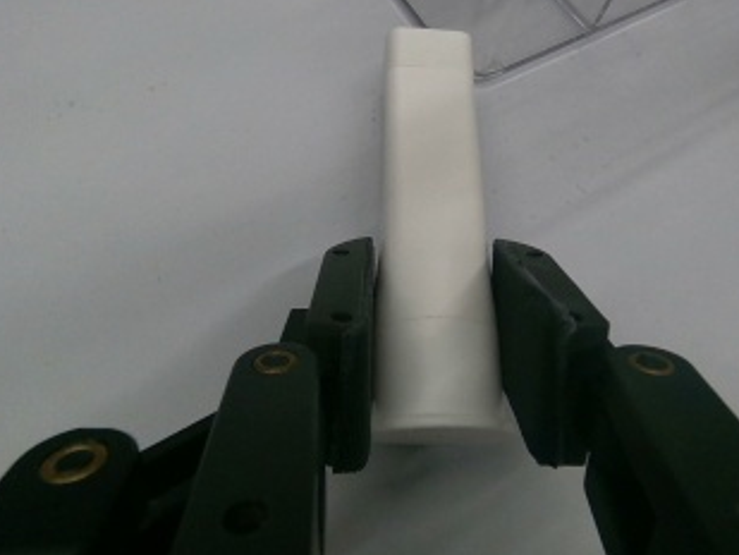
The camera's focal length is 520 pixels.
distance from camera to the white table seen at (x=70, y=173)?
0.121 m.
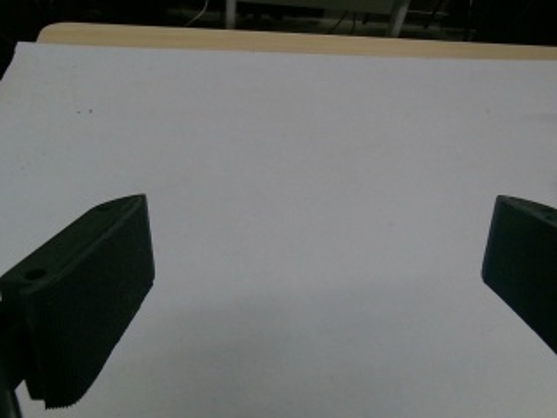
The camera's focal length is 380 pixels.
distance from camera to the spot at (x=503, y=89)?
0.397 m.
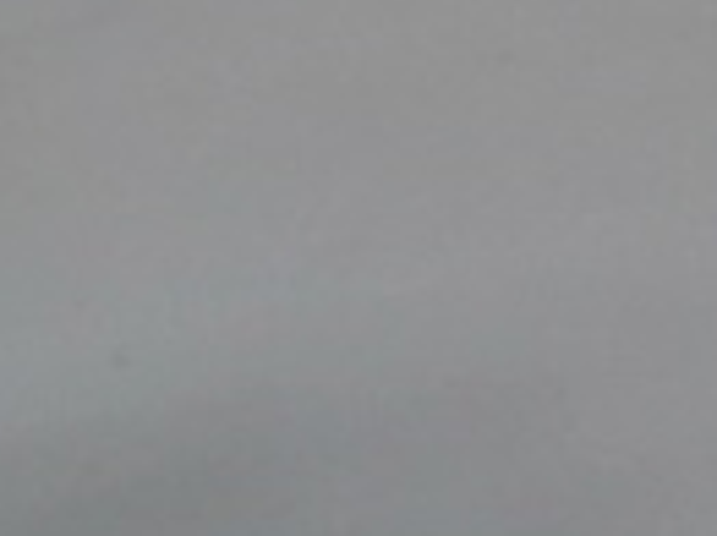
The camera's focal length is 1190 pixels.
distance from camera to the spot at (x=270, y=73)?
0.232 m.
